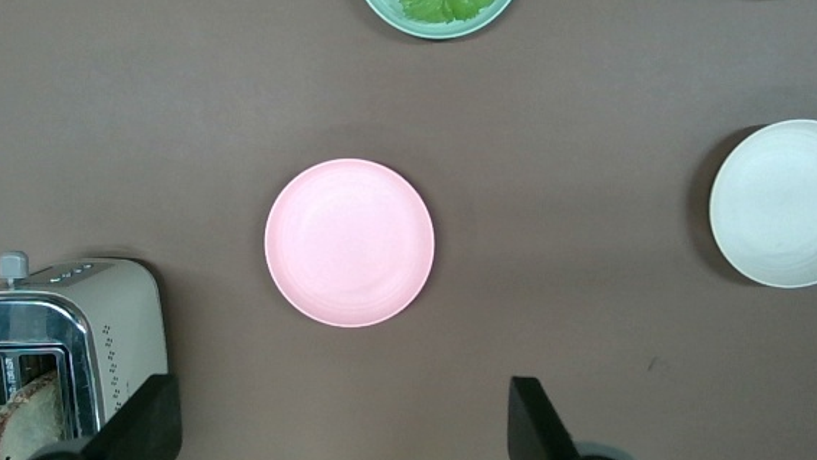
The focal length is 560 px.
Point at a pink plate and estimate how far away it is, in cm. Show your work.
Position in the image: (350, 240)
Edge pixels: (264, 243), (434, 243)
Span in pixels = 434 - 264 = 170 px
Actual span: about 19.9 cm
Distance = focal length * actual span / span in pixels = 560 * 19.9 / 170 = 65.6 cm
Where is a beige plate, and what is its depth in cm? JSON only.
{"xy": [777, 204], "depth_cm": 65.4}
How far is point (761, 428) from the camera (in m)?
0.69
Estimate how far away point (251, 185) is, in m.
0.66
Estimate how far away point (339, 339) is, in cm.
68.3
